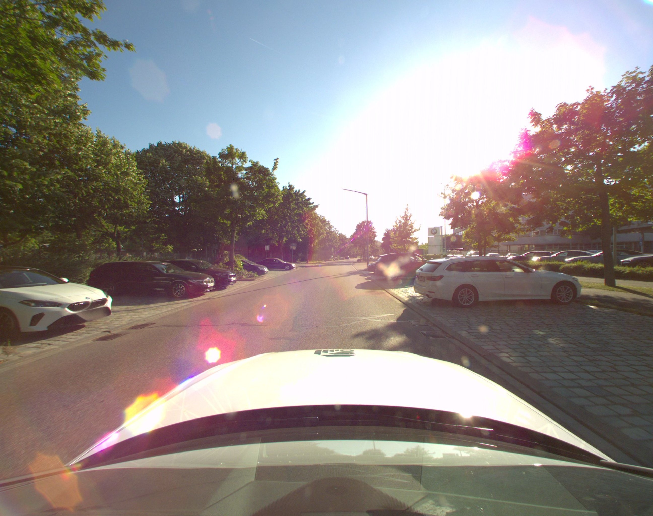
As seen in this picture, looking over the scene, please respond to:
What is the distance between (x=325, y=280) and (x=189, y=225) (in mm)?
18624

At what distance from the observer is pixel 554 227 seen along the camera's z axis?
11.3m

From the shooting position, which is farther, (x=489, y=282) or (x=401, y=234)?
(x=401, y=234)

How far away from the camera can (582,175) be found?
9.47 meters

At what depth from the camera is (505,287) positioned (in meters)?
7.04

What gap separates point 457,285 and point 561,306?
2767mm

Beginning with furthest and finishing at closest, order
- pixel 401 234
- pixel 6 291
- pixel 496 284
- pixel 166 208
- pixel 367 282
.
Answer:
1. pixel 401 234
2. pixel 166 208
3. pixel 367 282
4. pixel 496 284
5. pixel 6 291

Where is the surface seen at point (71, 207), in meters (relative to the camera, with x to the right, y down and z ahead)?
(-15.32, -2.84, 14.42)

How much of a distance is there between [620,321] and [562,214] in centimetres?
904

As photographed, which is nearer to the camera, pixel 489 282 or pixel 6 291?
pixel 6 291

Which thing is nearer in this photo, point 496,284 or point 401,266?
point 496,284

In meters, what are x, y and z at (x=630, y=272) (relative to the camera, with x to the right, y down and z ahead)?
(14.36, 0.78, 11.71)

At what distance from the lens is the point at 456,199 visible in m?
17.8

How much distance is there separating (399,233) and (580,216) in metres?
29.2

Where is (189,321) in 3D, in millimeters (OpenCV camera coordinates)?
(-3652, 1655, 6282)

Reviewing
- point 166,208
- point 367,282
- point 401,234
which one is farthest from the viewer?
point 401,234

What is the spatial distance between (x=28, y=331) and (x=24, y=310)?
0.43 metres

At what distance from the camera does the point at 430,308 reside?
6.87m

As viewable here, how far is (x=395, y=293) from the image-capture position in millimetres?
9743

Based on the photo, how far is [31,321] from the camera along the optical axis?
16.2 ft

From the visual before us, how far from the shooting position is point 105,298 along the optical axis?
6.17m

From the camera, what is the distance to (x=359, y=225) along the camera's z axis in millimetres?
61857

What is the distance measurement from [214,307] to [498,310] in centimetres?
860
